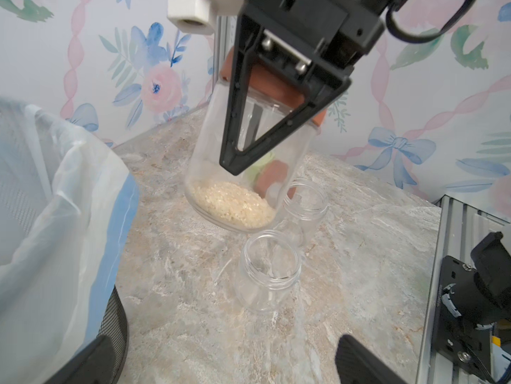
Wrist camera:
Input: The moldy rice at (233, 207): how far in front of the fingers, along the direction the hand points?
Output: 10.4 cm
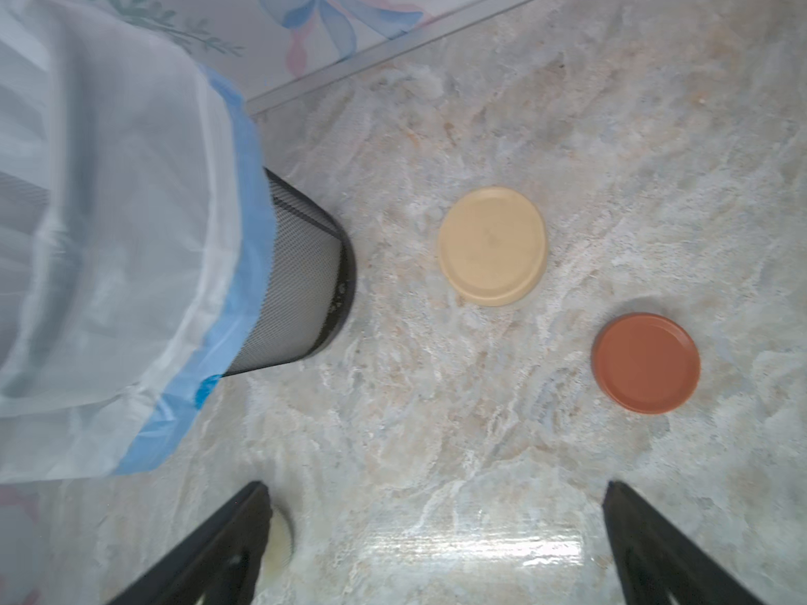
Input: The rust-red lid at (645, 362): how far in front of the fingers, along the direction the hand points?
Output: 19.1 cm
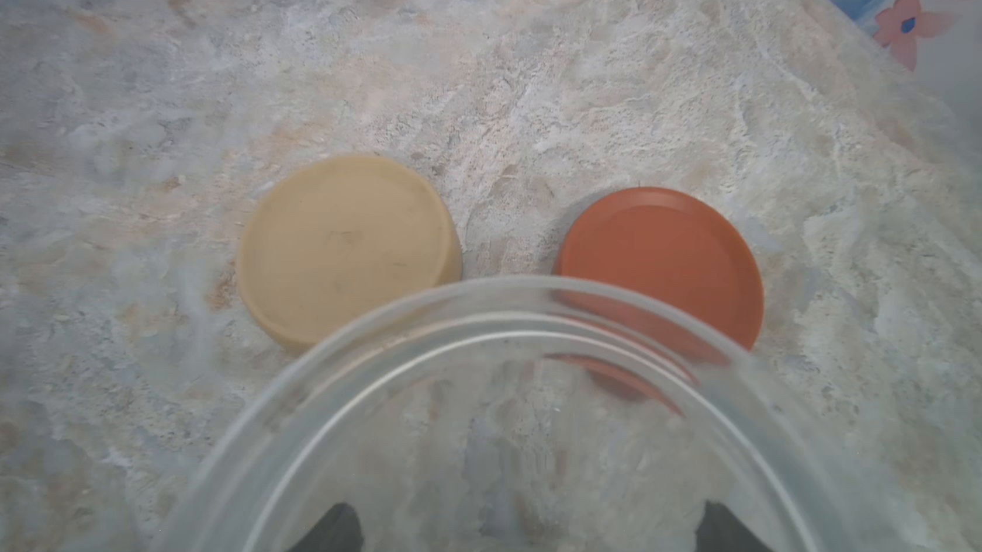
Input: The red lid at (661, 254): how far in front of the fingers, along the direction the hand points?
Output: 9.4 cm
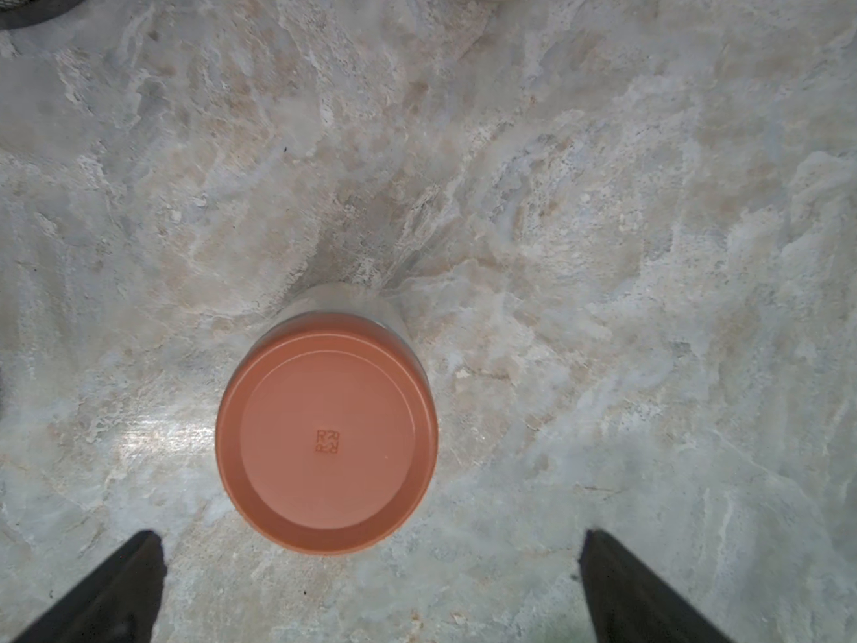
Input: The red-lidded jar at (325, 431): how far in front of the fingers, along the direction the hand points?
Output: 5.3 cm
